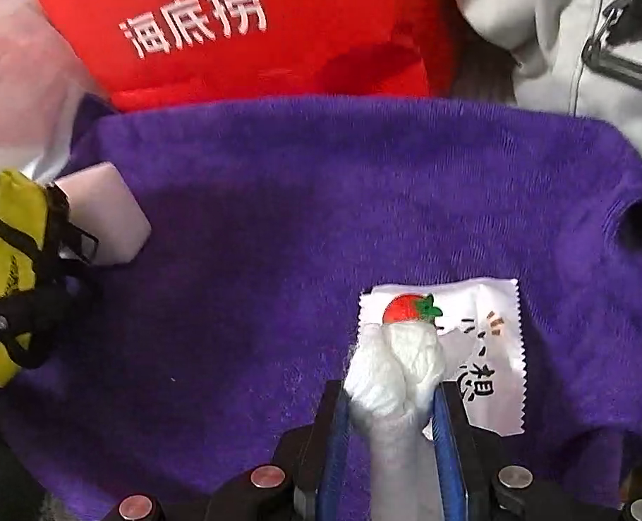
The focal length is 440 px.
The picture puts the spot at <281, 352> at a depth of 18 centimetres.
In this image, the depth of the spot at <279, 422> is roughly 16 centimetres.
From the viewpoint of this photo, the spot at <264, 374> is 18 centimetres away.
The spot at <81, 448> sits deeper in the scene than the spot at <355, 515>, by 4 centimetres.
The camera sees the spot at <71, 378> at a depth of 21 centimetres.
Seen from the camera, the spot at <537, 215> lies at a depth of 16 centimetres.
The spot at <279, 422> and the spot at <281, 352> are 3 centimetres apart.
